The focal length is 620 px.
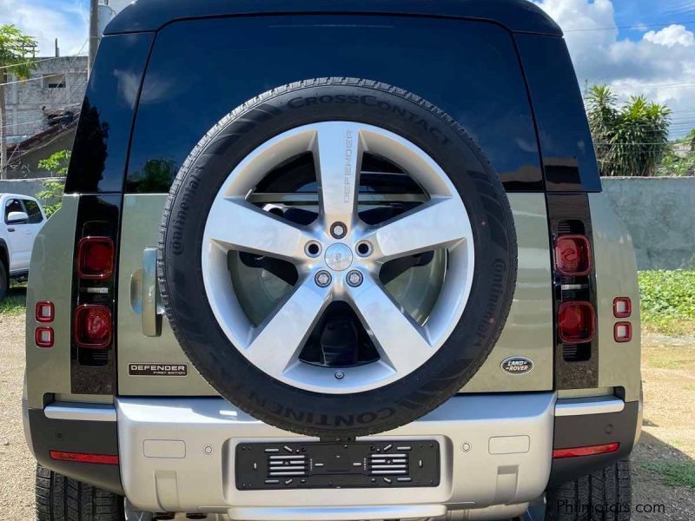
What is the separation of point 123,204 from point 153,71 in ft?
1.39

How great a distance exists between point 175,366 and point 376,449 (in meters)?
0.65

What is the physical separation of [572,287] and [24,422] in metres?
1.78

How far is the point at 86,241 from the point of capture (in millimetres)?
1883

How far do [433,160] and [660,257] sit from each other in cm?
1055

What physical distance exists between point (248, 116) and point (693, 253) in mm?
11026

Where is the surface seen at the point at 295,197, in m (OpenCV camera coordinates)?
(-0.15, -0.18, 1.83)

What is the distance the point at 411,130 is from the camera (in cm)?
162

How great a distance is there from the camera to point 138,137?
6.20 ft

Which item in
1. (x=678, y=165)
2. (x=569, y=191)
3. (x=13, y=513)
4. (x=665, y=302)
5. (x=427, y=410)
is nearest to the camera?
(x=427, y=410)

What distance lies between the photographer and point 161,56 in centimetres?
194

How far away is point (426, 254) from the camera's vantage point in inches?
73.2

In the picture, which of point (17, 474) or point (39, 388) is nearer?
point (39, 388)

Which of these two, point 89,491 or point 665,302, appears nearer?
point 89,491

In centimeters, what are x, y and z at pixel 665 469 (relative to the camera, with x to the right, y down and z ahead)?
(166, 109, 327)

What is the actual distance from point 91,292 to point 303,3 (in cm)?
112

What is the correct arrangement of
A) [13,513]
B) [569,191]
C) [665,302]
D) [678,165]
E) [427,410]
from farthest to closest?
[678,165]
[665,302]
[13,513]
[569,191]
[427,410]

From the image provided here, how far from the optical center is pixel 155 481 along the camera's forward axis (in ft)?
5.95

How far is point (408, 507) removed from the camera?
1.81 meters

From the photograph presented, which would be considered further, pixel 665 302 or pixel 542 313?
pixel 665 302

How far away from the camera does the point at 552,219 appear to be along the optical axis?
6.21 ft

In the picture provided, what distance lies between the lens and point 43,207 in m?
12.7

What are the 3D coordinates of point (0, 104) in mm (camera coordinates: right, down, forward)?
(-14114, -6342, 25344)
